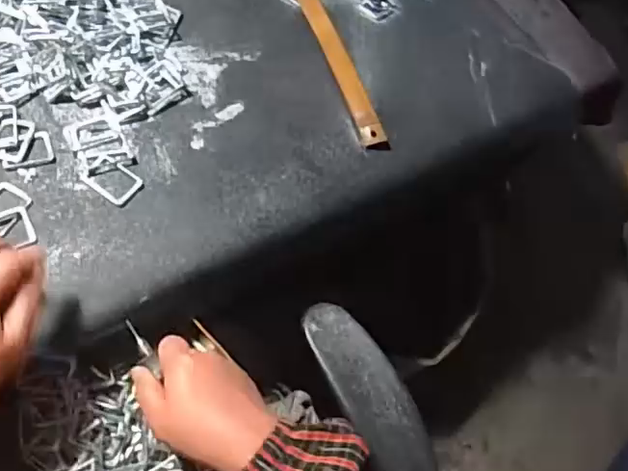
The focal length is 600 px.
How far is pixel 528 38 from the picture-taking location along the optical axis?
93.9 centimetres

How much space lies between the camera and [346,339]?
567mm

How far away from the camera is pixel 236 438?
38.2 cm

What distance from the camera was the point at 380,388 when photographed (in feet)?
1.84

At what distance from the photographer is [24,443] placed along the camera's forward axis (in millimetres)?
422

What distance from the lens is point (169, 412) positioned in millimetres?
396

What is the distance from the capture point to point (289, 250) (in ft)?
4.18

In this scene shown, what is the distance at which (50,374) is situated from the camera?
45.5cm

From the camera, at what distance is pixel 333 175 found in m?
0.61

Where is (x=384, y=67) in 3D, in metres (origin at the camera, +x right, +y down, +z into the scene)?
(0.099, -0.207, 0.726)
